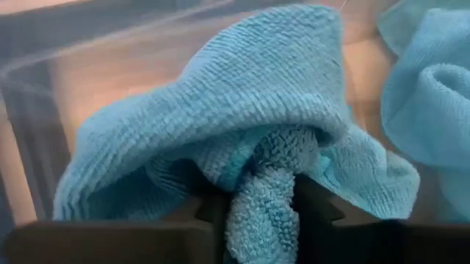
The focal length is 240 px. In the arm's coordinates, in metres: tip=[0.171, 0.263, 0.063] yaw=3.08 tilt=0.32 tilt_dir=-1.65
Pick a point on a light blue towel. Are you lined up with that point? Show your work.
Light blue towel: at (242, 110)
Going straight down, the gripper lands at: (258, 175)
Gap right in the image ~ -0.009 m
Gap up in the image ~ 0.028 m
Image right, in the arm's axes = (cos(yaw), sin(yaw)) = (cos(3.08), sin(3.08)) = (-0.998, 0.062)
Image up, in the arm's axes = (-sin(yaw), cos(yaw)) = (-0.062, -0.998)
Move = gap right * image right + gap up * image up = -0.009 * (-0.998, 0.062) + 0.028 * (-0.062, -0.998) = (0.007, -0.029) m
New position = tip + move = (0.171, 0.263) + (0.007, -0.029) = (0.178, 0.234) m
Distance to move = sqrt(0.007**2 + (-0.029)**2) = 0.030 m
Lined up (within 0.02 m)? 0.030 >= 0.02, so no
